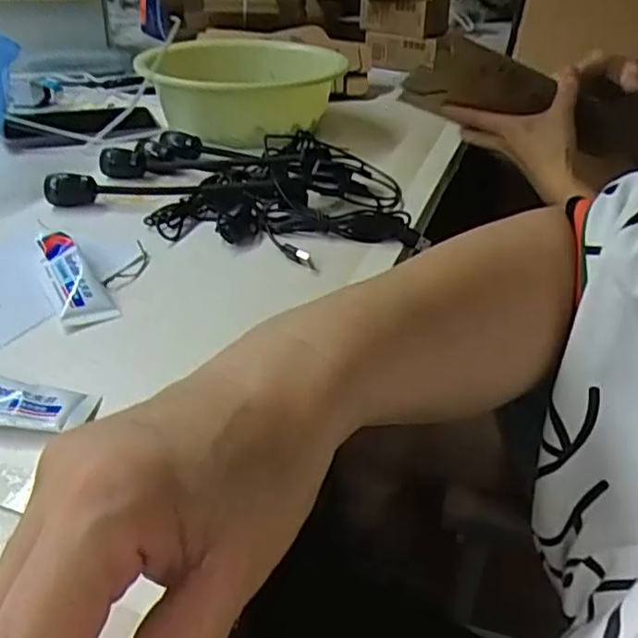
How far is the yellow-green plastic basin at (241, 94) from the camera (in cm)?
78.1
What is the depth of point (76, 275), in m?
0.472
